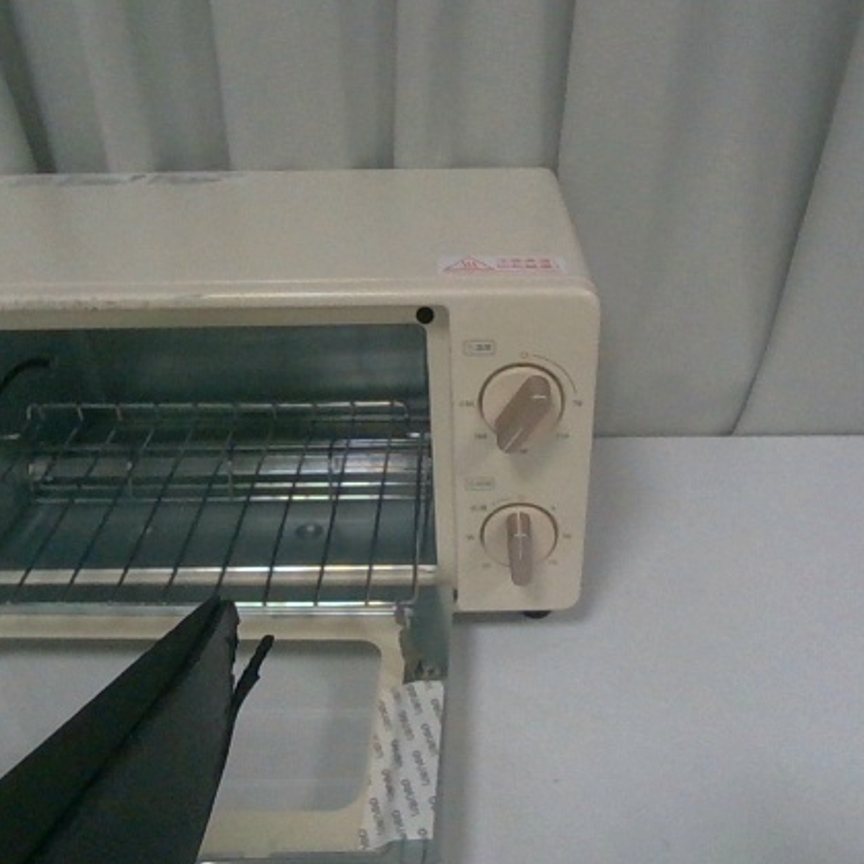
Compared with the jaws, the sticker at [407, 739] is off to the left.
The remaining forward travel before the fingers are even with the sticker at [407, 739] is 15.9 cm.
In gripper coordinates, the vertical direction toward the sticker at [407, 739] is down.
